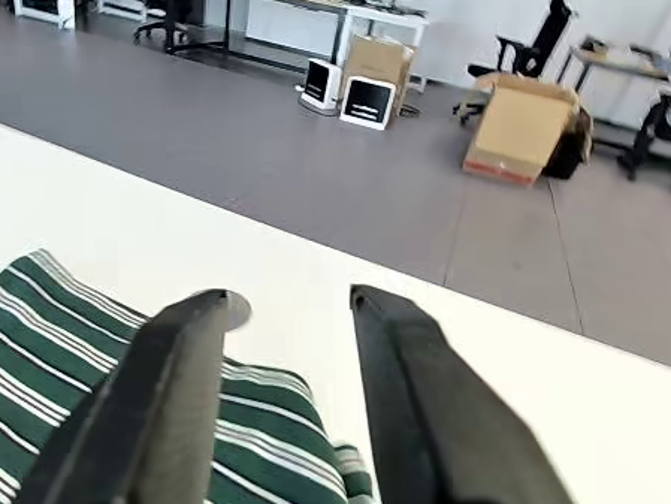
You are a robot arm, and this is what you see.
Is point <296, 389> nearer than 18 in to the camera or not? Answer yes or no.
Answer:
yes
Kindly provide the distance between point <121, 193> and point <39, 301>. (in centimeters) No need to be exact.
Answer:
14
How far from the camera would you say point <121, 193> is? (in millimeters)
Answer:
393
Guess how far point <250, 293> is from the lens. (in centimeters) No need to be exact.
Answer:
32
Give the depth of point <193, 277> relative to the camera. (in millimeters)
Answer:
321
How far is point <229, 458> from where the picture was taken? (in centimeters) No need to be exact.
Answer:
21
